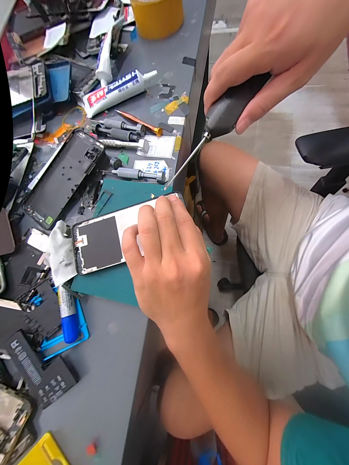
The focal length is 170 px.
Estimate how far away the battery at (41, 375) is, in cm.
21.2
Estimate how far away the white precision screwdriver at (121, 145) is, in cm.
27.6
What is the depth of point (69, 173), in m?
0.279
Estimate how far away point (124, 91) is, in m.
0.292
